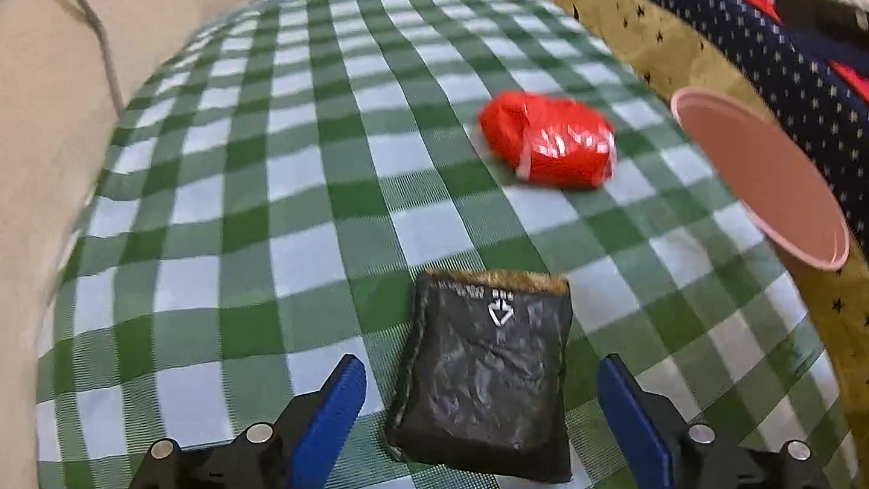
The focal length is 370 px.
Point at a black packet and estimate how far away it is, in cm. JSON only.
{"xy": [483, 372], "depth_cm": 13.2}
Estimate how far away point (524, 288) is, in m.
0.155
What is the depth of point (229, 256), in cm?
14.4
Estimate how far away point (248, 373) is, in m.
0.116
